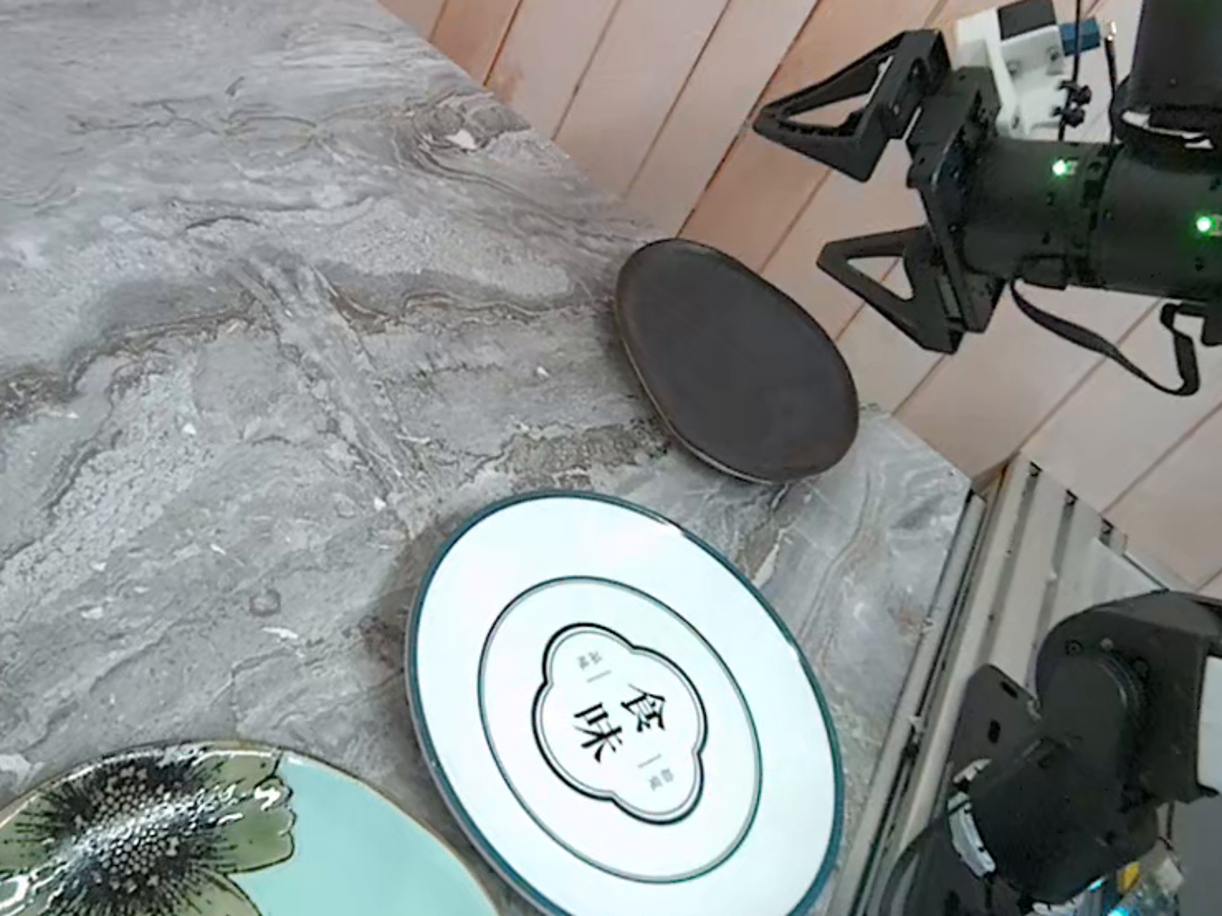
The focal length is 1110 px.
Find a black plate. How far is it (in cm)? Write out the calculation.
Position in the image: (738, 387)
Edges: (624, 260), (831, 467)
Apparent size = sqrt((831 - 624)**2 + (467 - 260)**2) = 293 px
Actual size ~ 17.1 cm
Distance = focal length * actual size / apparent size = 1110 * 17.1 / 293 = 64.8 cm
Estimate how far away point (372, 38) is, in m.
0.74
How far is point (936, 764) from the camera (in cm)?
53.7
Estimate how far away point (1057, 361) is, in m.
0.74
